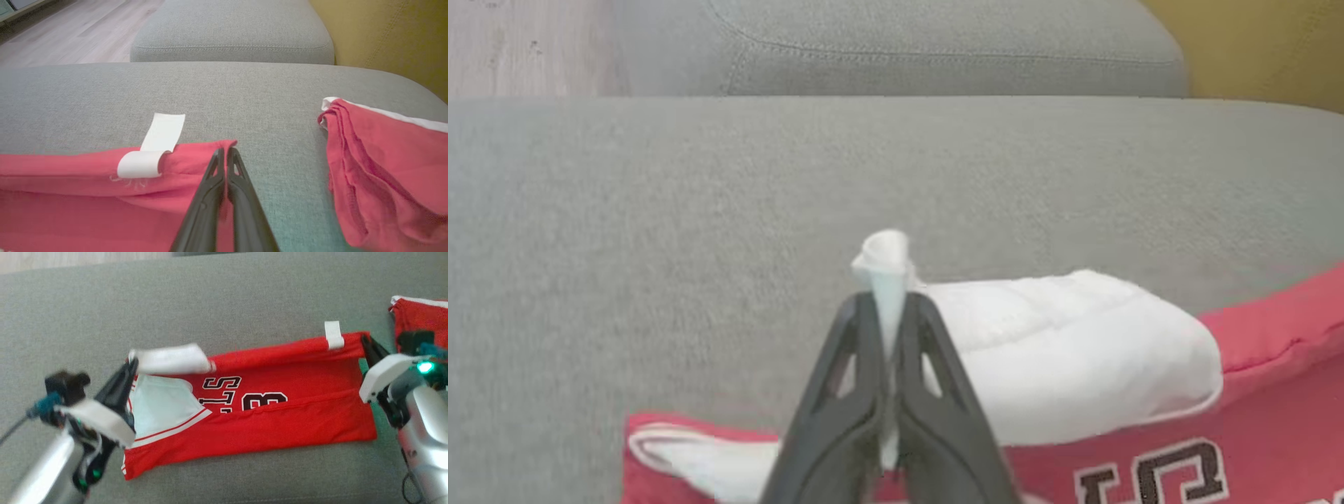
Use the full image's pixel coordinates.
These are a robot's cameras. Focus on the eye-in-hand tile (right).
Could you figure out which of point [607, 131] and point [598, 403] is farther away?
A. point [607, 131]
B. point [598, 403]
A

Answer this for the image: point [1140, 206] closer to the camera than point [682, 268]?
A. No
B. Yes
A

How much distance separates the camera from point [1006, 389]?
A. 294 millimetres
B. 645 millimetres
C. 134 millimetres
C

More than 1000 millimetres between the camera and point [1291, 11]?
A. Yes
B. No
B

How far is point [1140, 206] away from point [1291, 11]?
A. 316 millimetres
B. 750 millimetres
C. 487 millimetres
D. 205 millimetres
C

